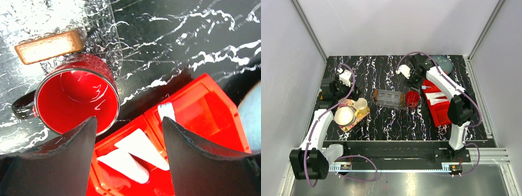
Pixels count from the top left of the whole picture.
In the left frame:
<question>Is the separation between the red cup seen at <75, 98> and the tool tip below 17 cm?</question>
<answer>yes</answer>
